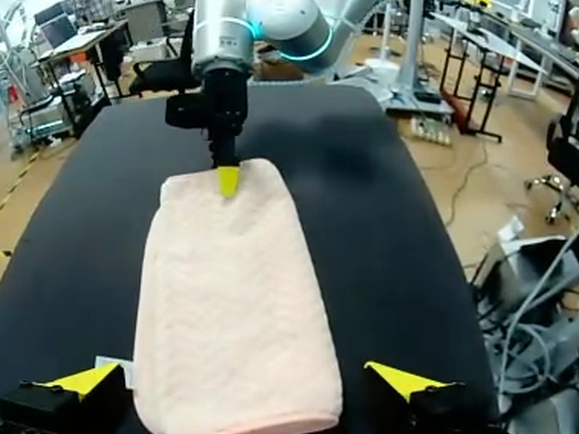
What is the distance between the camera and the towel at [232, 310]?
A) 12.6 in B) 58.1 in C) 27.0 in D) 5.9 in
A)
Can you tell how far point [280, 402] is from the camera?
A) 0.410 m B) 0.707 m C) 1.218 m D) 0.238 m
D)
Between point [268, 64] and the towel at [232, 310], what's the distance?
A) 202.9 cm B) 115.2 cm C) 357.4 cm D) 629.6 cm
A)
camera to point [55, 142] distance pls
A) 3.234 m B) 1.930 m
B)
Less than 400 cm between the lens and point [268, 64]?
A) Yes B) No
A)
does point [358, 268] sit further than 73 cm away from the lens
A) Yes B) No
B)
